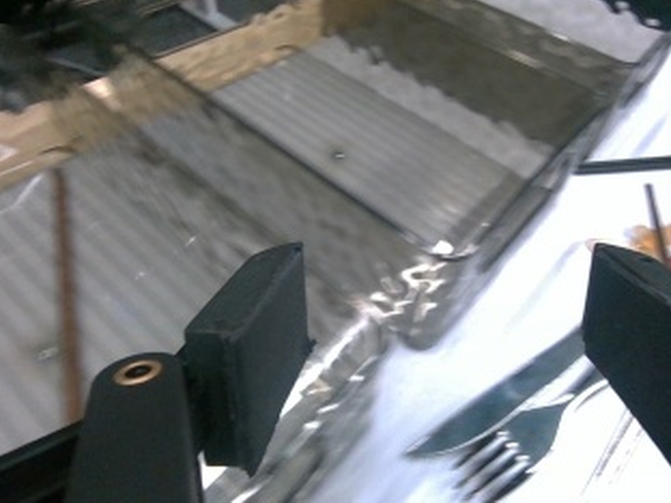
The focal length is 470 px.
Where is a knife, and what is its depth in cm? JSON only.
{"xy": [497, 403], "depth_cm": 20.9}
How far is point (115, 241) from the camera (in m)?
0.24
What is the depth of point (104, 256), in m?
0.24
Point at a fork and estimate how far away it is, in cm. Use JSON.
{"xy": [500, 458], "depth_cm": 19.6}
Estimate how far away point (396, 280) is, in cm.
19.7
